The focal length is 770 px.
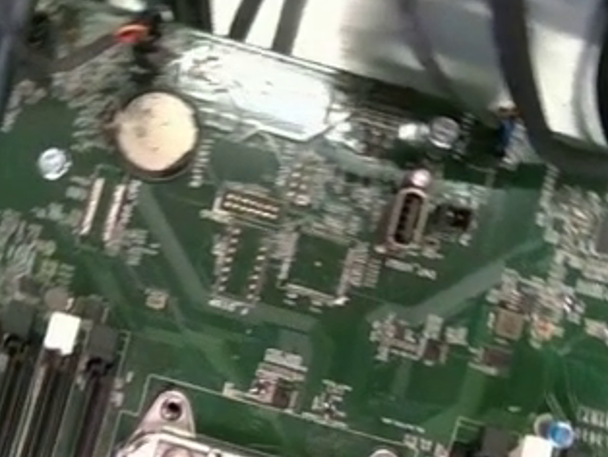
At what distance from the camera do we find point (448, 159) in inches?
8.24

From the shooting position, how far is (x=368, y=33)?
226mm

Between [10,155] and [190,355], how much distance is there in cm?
7.0

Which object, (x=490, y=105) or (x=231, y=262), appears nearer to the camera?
(x=231, y=262)

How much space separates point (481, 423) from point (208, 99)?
0.110 metres

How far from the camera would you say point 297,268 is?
0.659 ft

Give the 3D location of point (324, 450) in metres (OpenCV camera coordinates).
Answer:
(0.005, 0.057, 0.196)

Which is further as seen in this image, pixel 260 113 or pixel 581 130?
pixel 581 130

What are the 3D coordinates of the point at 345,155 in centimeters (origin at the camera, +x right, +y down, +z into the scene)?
(1.0, -1.9, 20.6)

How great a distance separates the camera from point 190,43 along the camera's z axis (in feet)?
0.670

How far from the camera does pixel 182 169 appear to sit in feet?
0.655

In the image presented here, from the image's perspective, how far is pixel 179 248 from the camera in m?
0.197

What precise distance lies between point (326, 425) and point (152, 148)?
0.084m

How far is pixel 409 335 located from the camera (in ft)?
0.664

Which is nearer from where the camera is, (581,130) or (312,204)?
(312,204)

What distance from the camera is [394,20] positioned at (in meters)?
0.227

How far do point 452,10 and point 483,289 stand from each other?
0.266 ft

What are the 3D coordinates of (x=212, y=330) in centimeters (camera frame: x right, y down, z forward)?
(-2.4, 2.6, 19.6)

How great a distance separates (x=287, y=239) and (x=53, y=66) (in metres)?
0.072

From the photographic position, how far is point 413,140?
0.209 meters

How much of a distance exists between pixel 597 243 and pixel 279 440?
9.9 centimetres
